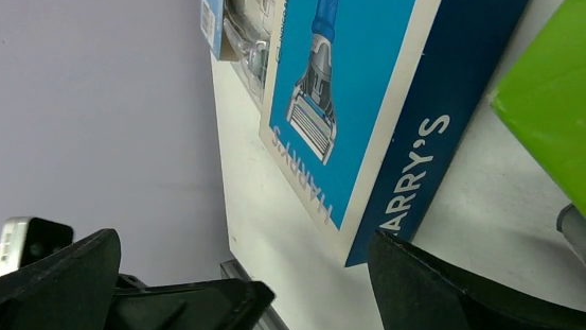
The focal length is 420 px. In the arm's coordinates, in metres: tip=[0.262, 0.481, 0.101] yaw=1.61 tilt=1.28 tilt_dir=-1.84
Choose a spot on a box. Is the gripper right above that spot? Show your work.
Box: at (410, 12)
Where the gripper would land: (402, 199)
Offset right in the image ~ -0.004 m
Offset up in the image ~ 0.071 m
Image right, in the arm's axes = (cos(yaw), sin(yaw)) = (cos(1.61), sin(1.61)) = (-0.039, 0.999)
Image up, in the arm's axes = (-sin(yaw), cos(yaw)) = (-0.999, -0.039)
Move = offset right * image right + offset up * image up = -0.004 * (-0.039, 0.999) + 0.071 * (-0.999, -0.039) = (-0.071, -0.007) m
Goal = tip + move = (0.262, 0.481) + (-0.071, -0.007) = (0.191, 0.474) m
Length of the move = sqrt((-0.071)**2 + (-0.007)**2) = 0.071 m
Lined up (within 0.02 m)? 0.071 >= 0.02, so no
